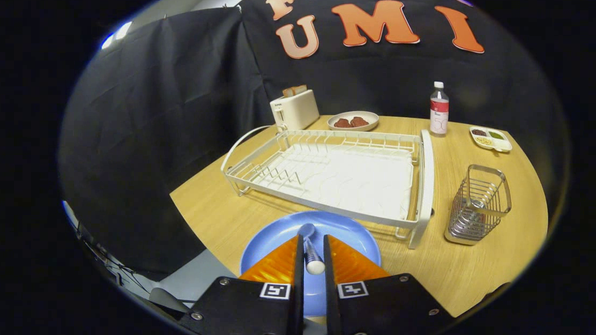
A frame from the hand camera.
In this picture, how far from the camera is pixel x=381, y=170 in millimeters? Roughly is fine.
344
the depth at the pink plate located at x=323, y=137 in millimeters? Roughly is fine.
not in frame
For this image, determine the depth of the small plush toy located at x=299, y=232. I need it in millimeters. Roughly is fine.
no small plush toy in view
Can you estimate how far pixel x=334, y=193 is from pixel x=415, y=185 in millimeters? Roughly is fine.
161
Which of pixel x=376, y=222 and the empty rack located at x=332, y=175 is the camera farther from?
empty rack located at x=332, y=175
